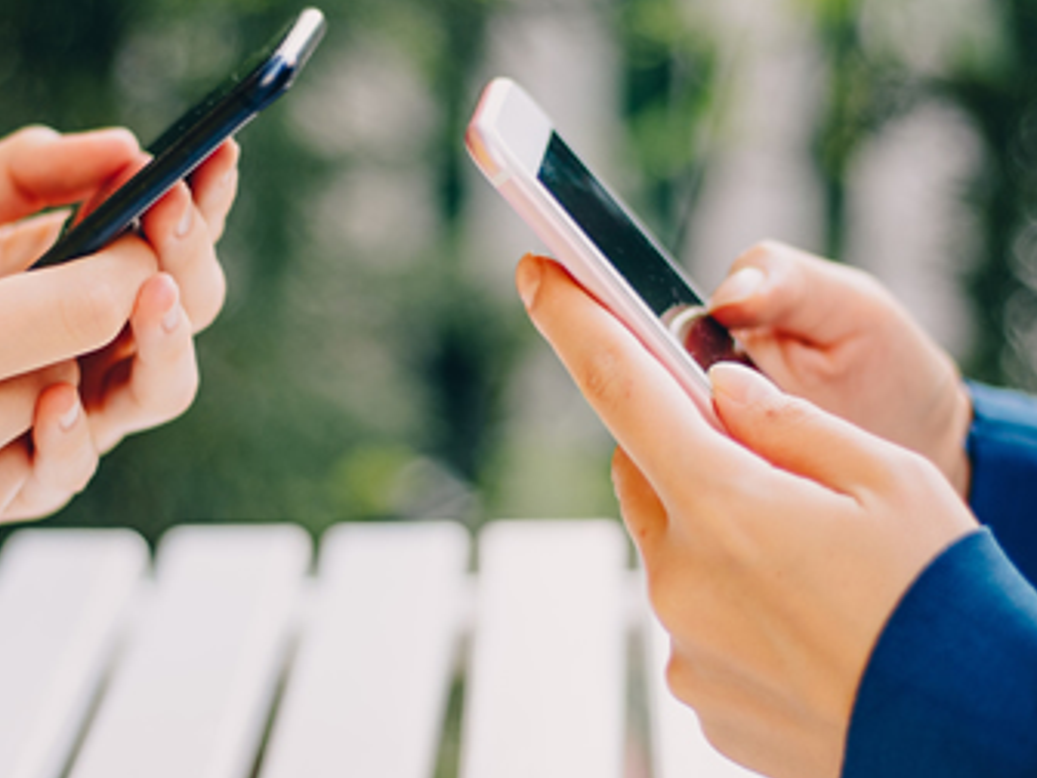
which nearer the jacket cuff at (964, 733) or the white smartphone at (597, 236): the jacket cuff
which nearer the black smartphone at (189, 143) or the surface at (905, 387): the black smartphone at (189, 143)
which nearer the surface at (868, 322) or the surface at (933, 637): the surface at (933, 637)
